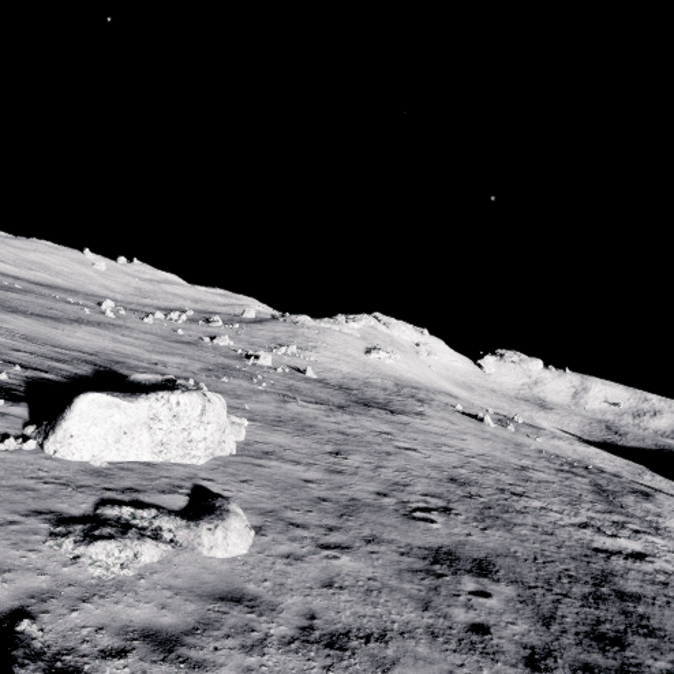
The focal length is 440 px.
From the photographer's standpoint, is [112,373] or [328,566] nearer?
[328,566]

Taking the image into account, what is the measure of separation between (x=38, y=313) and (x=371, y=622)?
124 feet

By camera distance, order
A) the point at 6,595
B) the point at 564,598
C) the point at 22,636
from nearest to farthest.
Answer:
1. the point at 22,636
2. the point at 6,595
3. the point at 564,598

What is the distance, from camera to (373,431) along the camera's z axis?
29.2 meters

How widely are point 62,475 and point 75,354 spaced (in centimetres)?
1778

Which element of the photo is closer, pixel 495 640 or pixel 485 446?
pixel 495 640

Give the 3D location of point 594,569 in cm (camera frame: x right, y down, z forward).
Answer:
(871, 797, 1622)

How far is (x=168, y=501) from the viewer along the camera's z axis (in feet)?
34.1

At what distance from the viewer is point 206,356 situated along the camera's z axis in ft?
138

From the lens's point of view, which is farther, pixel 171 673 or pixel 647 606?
pixel 647 606

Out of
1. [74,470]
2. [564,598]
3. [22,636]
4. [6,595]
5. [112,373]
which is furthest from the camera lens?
[112,373]

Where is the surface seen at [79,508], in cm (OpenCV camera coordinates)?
(-530, 353, 871)

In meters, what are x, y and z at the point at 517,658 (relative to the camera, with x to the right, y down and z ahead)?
(3.43, 6.20, 9.08)

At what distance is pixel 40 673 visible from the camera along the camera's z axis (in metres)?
4.93

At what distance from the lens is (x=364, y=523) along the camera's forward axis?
44.8 ft

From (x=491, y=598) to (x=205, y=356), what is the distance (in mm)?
34907

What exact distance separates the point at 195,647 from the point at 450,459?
922 inches

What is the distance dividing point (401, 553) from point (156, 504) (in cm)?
662

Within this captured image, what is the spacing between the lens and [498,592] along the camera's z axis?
38.9 ft

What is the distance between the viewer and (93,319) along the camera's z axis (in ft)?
140

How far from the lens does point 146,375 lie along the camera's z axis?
1829cm

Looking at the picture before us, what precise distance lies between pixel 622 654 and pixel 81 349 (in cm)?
2836

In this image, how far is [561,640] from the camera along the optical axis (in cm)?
1044
